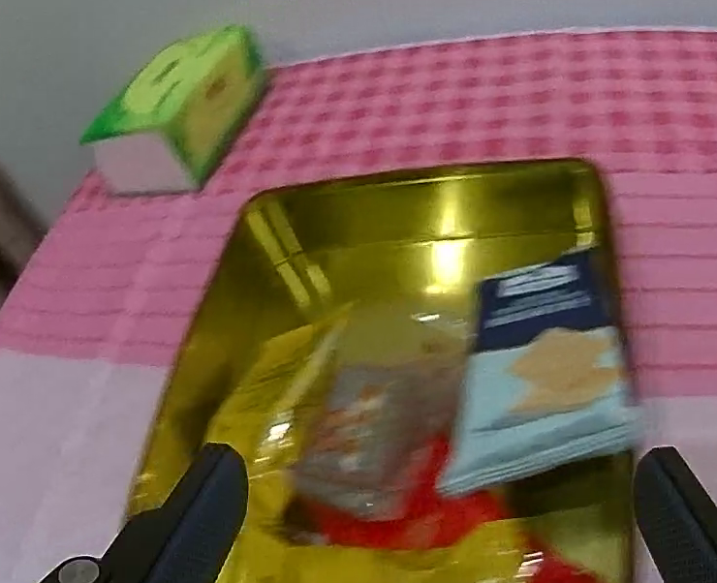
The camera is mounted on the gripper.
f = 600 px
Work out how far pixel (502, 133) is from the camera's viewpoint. Roughly 345 mm.
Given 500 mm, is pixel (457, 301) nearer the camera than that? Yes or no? Yes.
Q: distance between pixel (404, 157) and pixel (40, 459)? Roughly 286 mm.
